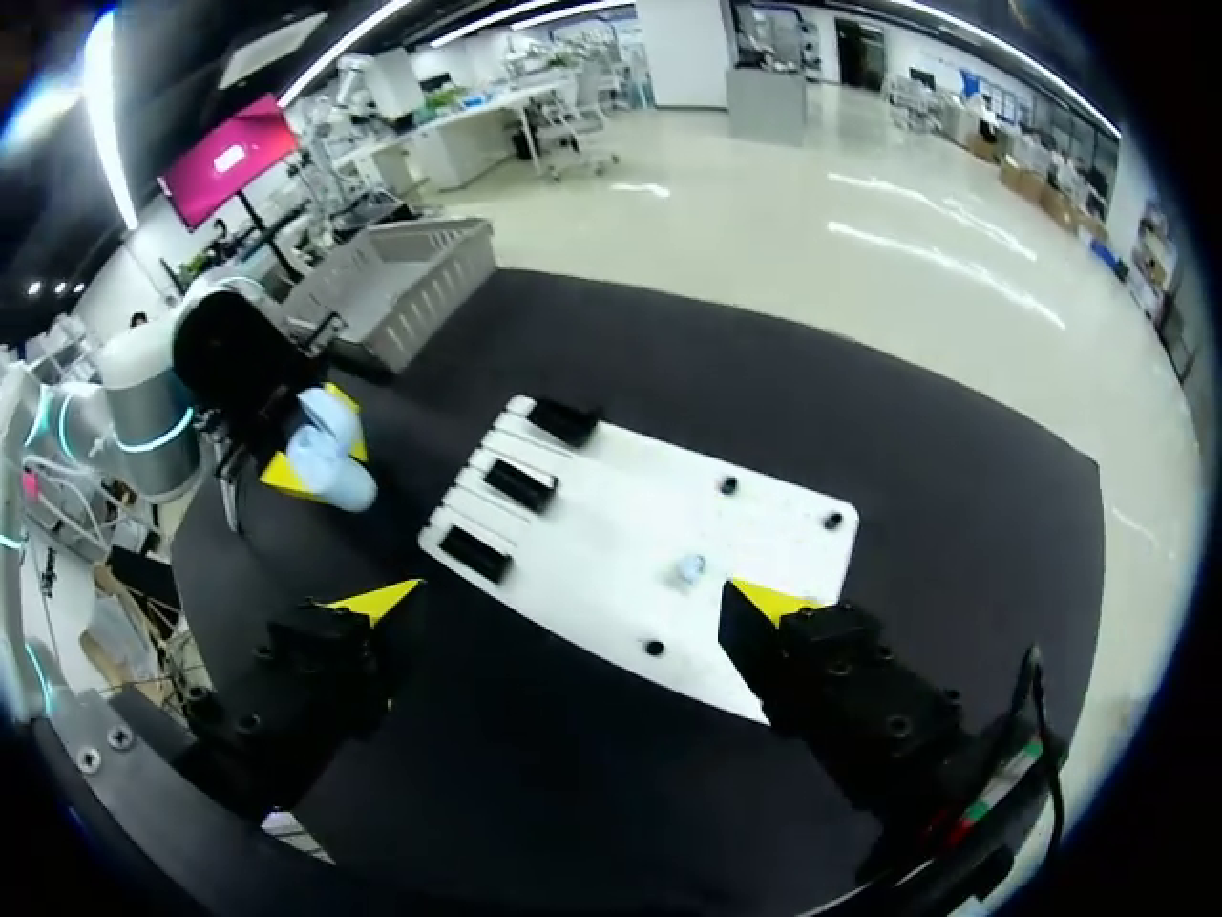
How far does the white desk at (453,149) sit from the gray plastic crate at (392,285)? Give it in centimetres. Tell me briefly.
353.3 centimetres or so.
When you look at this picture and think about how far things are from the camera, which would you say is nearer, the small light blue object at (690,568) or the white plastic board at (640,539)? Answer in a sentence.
That's the small light blue object.
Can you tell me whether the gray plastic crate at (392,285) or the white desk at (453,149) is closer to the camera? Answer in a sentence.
I'd say the gray plastic crate.
